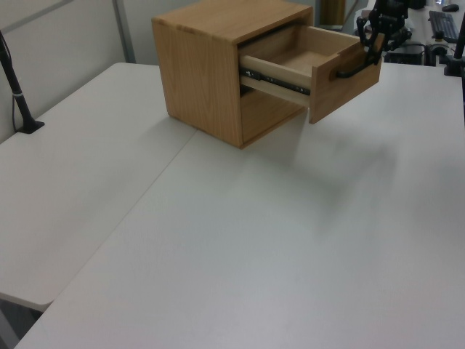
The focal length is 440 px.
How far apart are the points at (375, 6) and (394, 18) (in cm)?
5.3
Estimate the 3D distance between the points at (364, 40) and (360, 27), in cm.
3.1
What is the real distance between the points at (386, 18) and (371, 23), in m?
0.033
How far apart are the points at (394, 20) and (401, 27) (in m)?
0.025
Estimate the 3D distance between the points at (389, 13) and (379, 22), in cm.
3.4
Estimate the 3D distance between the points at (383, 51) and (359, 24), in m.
0.087
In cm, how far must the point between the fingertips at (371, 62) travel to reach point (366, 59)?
2.0
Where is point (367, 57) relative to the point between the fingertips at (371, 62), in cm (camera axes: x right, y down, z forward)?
-1.5, -1.0, -1.5
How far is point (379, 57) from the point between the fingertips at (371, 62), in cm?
2.8
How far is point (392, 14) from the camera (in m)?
0.995
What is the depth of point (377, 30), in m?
1.039
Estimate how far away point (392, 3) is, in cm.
98.3
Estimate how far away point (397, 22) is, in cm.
102.4
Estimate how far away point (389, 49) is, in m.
1.065
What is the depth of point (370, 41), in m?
1.062
